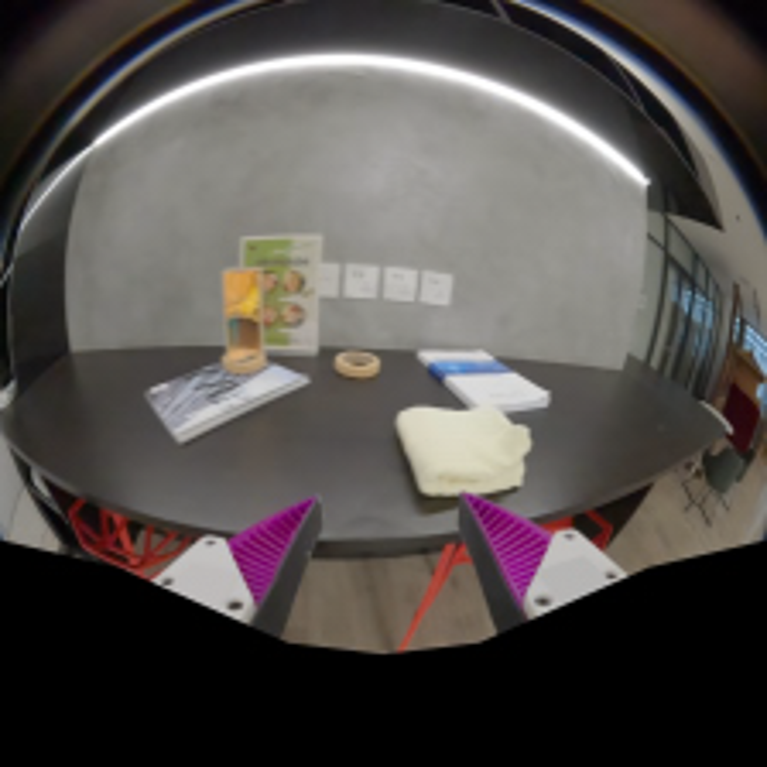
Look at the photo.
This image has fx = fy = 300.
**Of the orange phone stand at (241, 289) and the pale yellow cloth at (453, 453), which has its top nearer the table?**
The pale yellow cloth

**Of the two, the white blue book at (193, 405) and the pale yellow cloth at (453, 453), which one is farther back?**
The white blue book

